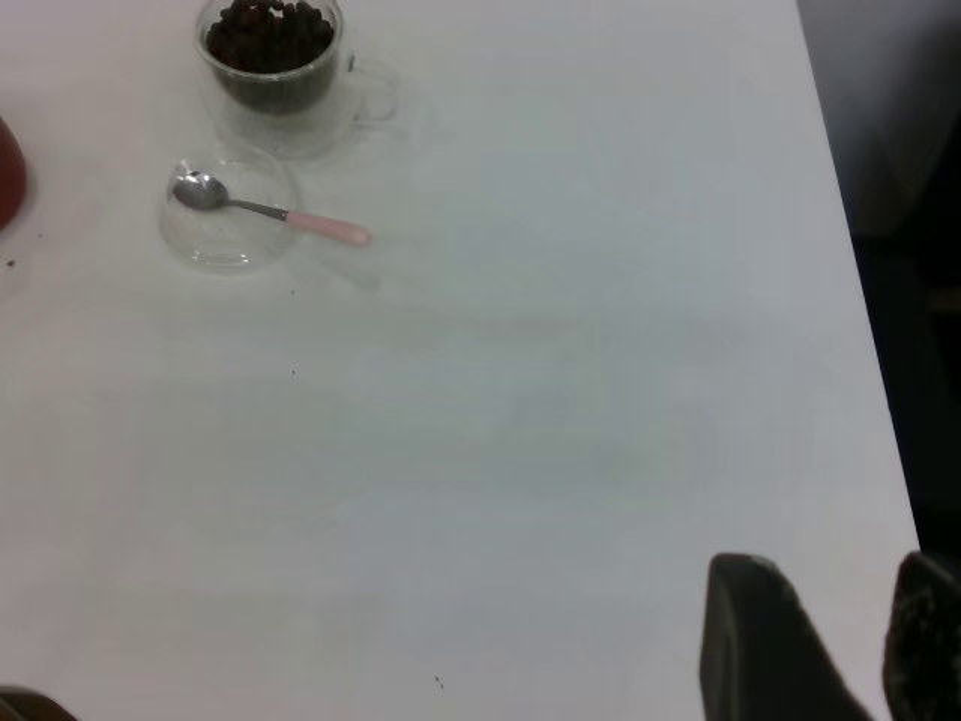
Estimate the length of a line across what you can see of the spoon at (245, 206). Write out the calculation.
Physical size ≈ 12.3 cm
Edges: (175, 183), (363, 246)
Size in pixels = sqrt((363 - 175)^2 + (246 - 183)^2) = 198 px
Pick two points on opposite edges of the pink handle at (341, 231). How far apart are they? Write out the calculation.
Physical size ≈ 5.4 cm
Edges: (286, 218), (372, 239)
Size in pixels = sqrt((372 - 286)^2 + (239 - 218)^2) = 89 px
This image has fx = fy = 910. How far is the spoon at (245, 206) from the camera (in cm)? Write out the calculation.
Distance = focal length * physical size / size in pixels = 910 * 12.3 / 198 = 56.5 cm
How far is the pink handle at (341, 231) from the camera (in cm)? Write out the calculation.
Distance = focal length * physical size / size in pixels = 910 * 5.4 / 89 = 55.2 cm
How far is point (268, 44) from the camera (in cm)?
54.0
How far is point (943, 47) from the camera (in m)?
0.886
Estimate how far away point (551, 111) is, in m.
0.610
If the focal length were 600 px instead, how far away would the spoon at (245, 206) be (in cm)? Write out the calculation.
Distance = focal length * physical size / size in pixels = 600 * 12.3 / 198 = 37.3 cm
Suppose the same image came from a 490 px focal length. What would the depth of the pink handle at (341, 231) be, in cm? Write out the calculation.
Distance = focal length * physical size / size in pixels = 490 * 5.4 / 89 = 29.7 cm
